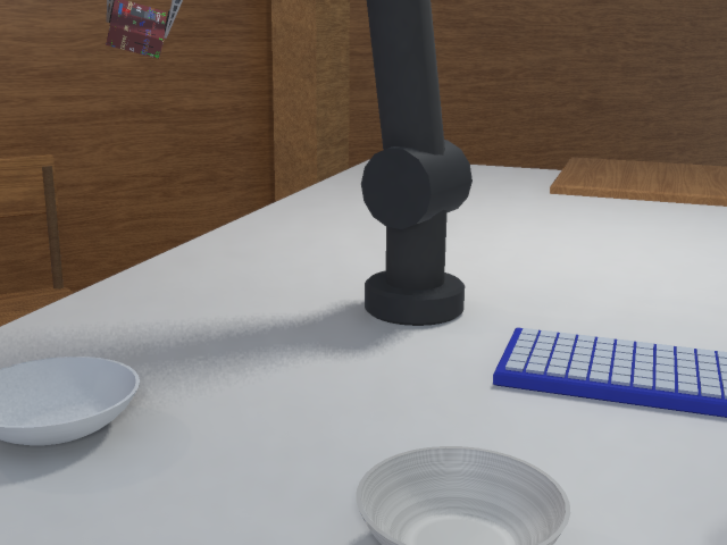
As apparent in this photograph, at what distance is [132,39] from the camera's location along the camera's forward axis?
110.7 cm

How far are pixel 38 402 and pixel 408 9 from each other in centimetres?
52.5

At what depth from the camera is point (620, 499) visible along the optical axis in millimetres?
605

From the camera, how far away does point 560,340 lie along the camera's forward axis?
0.859 m

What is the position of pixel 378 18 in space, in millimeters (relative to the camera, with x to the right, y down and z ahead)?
(16, -266, 897)

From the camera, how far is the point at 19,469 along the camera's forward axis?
637 mm

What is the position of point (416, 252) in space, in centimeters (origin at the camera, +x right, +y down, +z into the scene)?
(5.8, -2.2, 94.3)

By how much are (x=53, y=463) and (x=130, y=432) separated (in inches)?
2.68

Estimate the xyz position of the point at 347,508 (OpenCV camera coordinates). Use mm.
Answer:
(-11, 163, 591)

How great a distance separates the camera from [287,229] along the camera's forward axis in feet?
4.496

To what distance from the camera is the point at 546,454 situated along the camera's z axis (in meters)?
0.666

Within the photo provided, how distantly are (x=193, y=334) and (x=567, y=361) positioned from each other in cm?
38.9

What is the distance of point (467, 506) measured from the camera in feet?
1.903

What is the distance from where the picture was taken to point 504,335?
91.9 cm

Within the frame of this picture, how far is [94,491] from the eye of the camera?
0.609m

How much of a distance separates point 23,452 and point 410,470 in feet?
0.999

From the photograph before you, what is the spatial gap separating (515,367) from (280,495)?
28.1 centimetres
